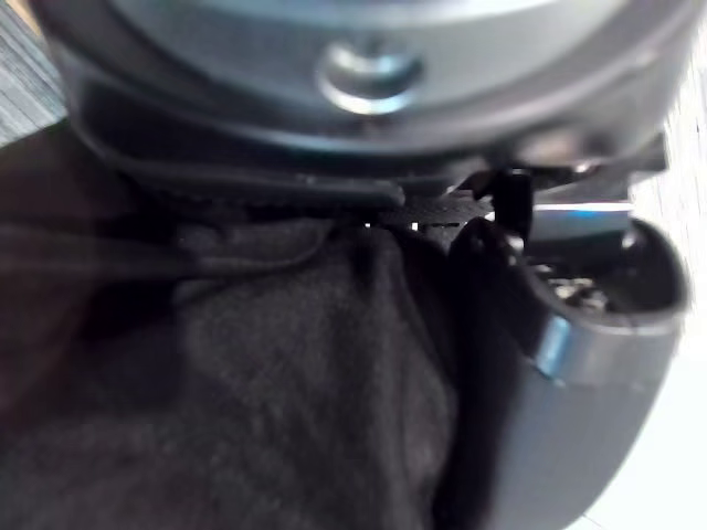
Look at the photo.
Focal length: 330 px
How far away does the spot at pixel column 571, row 502 sit from the point where this was shot? Measure in centimetres. Roughly is fine. Number only. 6
The spot at pixel column 591, row 65 is how far from the camera? Measure in centimetres. Roughly is fine. Number only. 4
How far does the spot at pixel column 471, row 491 lie from the point of view of this shot? Measure in centimetres. Roughly is fine. Number only. 6
